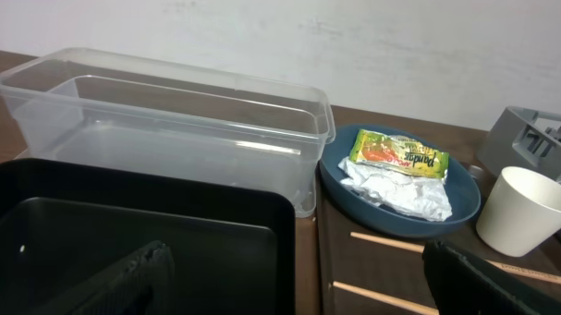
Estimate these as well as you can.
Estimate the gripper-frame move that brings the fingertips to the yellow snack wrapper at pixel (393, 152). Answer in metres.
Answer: right: 0.142, down: 0.126, forward: 0.323
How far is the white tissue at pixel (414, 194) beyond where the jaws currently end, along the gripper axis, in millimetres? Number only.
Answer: 239
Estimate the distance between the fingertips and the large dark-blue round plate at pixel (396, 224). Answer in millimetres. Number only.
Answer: 238
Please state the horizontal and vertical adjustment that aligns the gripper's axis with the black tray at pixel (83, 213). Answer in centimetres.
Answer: left: 20.7, down: 11.1
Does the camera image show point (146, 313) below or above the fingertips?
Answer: below
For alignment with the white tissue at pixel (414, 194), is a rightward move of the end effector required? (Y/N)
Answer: Y
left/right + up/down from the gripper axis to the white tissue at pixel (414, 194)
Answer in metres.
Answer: right: 0.147, down: 0.142
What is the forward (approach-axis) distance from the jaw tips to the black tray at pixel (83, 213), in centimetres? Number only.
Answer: 16.1
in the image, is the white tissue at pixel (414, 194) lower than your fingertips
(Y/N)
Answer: N
